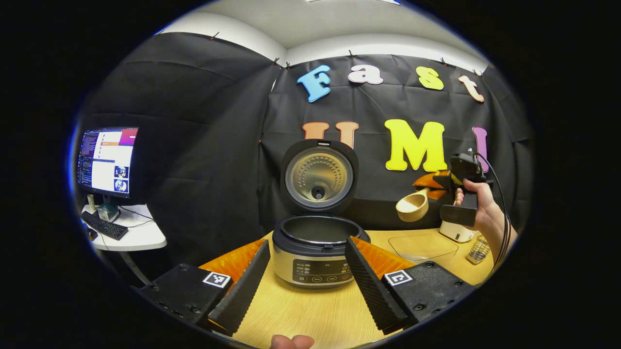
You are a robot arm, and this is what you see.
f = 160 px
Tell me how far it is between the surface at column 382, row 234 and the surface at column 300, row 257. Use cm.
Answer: 55 centimetres
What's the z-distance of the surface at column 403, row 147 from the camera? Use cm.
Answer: 64 centimetres
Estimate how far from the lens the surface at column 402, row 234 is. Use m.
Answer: 0.59 metres
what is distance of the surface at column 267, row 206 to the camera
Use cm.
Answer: 91 centimetres
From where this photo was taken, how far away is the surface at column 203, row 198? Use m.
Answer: 0.66 metres
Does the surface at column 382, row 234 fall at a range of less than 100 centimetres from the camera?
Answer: Yes
